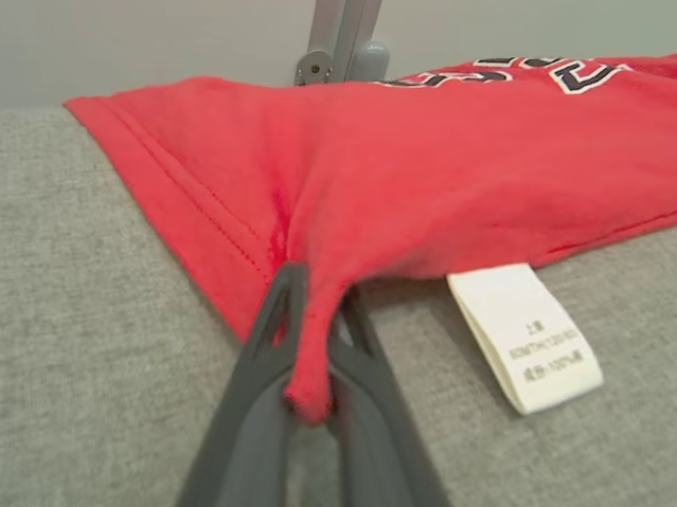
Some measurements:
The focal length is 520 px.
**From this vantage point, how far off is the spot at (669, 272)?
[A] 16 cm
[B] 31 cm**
[A]

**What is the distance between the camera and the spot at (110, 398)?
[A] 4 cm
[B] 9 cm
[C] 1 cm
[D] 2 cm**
[B]

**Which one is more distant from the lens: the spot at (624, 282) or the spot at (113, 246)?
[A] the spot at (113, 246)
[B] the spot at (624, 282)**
[B]

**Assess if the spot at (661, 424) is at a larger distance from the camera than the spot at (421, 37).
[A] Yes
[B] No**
[B]

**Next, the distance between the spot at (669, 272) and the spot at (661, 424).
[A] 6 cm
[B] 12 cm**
[A]

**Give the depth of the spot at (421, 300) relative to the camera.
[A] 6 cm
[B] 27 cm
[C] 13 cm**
[C]

